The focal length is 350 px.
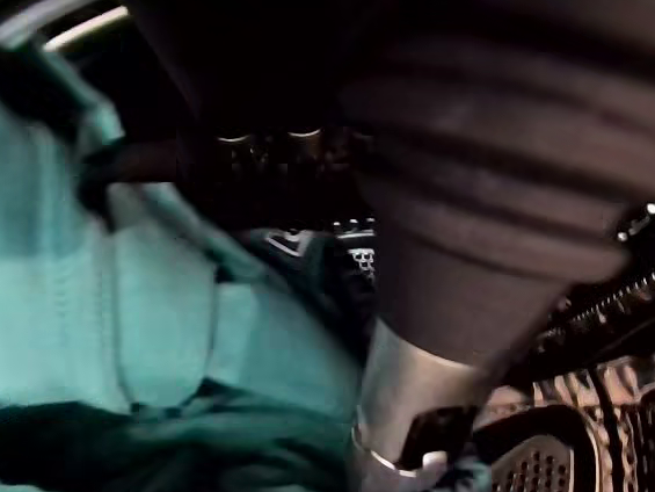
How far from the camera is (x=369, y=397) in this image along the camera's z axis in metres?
0.07

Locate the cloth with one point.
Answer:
[126, 315]

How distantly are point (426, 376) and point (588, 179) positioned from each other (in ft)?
0.14

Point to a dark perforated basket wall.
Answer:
(533, 487)

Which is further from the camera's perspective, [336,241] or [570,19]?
[336,241]

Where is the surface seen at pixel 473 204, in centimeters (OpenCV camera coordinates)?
(2.0, -0.6, 4.8)

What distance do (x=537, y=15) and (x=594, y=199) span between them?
37 millimetres

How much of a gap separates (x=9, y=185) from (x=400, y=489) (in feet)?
0.34

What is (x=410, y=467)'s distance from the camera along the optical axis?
2.66 inches

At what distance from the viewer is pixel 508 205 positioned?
46 millimetres

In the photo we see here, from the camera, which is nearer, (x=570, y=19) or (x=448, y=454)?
(x=570, y=19)

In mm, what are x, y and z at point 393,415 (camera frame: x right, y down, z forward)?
(13, 32, 64)

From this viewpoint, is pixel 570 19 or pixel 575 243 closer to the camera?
pixel 570 19

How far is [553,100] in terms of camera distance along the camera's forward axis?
0.143 feet

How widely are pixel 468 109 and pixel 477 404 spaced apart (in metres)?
0.05

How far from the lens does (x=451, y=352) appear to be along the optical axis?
59 millimetres

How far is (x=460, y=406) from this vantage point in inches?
2.42

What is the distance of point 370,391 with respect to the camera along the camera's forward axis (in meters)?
0.07

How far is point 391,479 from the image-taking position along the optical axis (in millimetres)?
69
